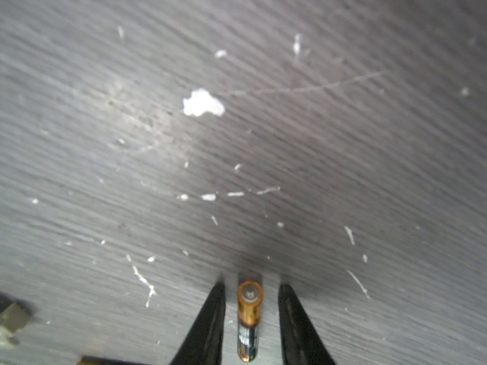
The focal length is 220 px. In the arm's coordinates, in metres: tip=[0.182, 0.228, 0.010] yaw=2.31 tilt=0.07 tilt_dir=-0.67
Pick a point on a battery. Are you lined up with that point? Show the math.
Battery: pixel (250, 290)
Where the gripper would land: (250, 296)
Gap right in the picture ≈ 0.000 m
Gap up in the picture ≈ 0.005 m
Picture right, in the arm's axes = (cos(yaw), sin(yaw)) = (cos(2.31), sin(2.31)) = (-0.674, 0.739)
Picture up, in the arm's axes = (-sin(yaw), cos(yaw)) = (-0.739, -0.674)
Move = gap right · picture right + gap up · picture up = 0.000 · (-0.674, 0.739) + 0.005 · (-0.739, -0.674) = (-0.004, -0.003) m
Target = tip + move = (0.182, 0.228) + (-0.004, -0.003) = (0.178, 0.225) m
Length of the move = √((-0.004)² + (-0.003)²) = 0.005 m
Lined up (within 0.02 m)? 0.005 < 0.02, so yes
